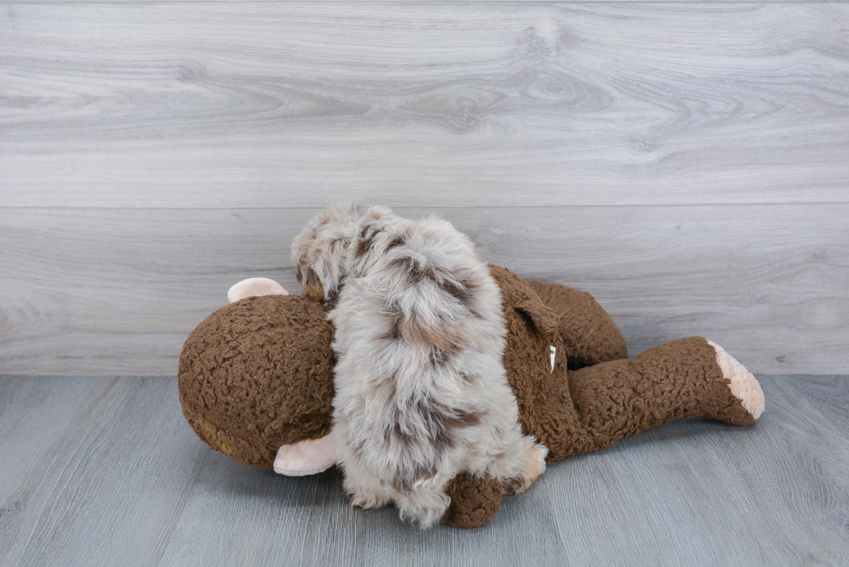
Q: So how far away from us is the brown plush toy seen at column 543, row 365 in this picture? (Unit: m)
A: 0.806 m
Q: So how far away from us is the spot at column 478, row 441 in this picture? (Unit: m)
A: 0.712 m
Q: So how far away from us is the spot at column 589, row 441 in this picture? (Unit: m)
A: 0.836 m
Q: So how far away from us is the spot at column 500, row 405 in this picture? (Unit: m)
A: 0.731 m
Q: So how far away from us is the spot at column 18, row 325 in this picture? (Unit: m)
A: 1.005 m
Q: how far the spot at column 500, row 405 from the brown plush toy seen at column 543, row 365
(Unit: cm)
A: 9.4 cm
